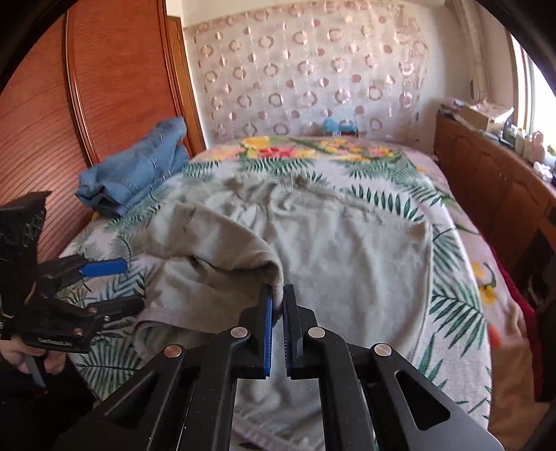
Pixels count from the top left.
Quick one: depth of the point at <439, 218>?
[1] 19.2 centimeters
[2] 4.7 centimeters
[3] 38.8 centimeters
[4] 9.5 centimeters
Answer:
1
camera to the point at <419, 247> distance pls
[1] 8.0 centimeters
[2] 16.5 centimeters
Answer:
2
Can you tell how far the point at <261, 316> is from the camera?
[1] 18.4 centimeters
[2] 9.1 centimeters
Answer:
2
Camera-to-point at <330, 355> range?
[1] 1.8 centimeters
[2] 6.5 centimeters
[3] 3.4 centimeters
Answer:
2
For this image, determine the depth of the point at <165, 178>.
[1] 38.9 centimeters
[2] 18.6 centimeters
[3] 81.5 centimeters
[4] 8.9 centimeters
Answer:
1
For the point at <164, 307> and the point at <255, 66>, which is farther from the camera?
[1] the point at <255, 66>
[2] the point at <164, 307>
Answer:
1
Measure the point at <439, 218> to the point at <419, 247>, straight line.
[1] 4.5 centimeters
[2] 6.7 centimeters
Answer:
2
